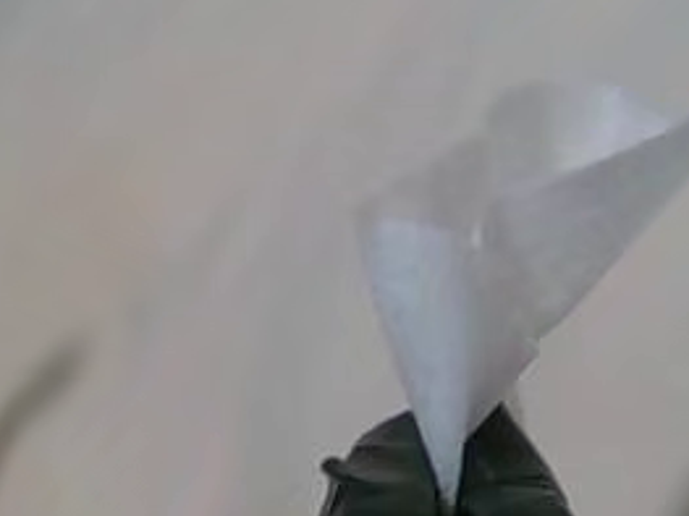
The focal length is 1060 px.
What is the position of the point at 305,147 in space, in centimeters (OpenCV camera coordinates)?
(-1.1, -3.1, 30.6)

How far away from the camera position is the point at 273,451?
0.733ft

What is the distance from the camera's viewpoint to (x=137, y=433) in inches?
10.46

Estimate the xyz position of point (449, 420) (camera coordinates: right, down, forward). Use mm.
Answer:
(9, 14, 91)

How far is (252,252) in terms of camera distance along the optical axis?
11.24 inches

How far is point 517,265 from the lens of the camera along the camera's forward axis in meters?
0.10

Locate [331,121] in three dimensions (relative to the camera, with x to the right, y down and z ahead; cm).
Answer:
(-0.4, -3.8, 30.6)

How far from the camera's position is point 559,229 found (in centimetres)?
10.4

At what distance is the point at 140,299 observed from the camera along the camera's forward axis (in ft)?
1.02

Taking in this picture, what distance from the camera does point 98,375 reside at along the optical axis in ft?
0.98

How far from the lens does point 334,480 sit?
0.09 metres

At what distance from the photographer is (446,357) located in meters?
0.09
